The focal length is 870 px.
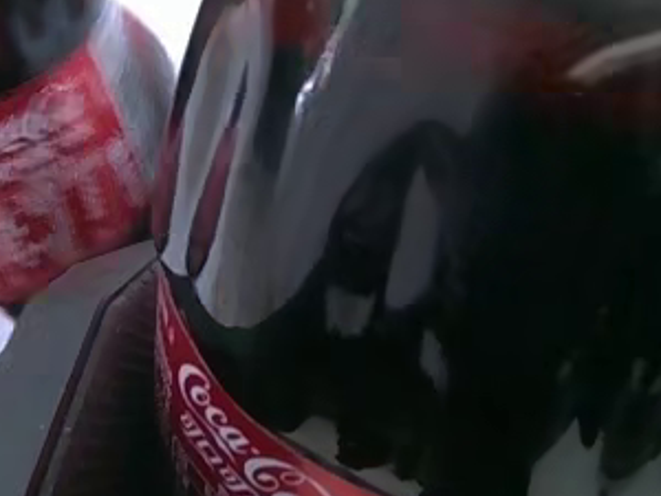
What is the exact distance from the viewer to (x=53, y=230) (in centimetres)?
10.3

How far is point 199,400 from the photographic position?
2.56 inches

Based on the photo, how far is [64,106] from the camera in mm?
99

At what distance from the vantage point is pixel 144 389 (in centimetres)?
7.6

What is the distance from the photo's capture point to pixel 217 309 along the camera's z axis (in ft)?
0.20

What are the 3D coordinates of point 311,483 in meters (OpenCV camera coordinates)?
(-0.001, 0.016, 0.060)

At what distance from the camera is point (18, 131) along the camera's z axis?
0.10 metres

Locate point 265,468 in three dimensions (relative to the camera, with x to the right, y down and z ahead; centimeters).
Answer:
(-0.5, 1.5, 6.2)

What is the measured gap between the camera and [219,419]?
0.06 m

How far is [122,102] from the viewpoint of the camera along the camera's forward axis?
10.7 centimetres

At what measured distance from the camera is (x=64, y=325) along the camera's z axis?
0.07 metres
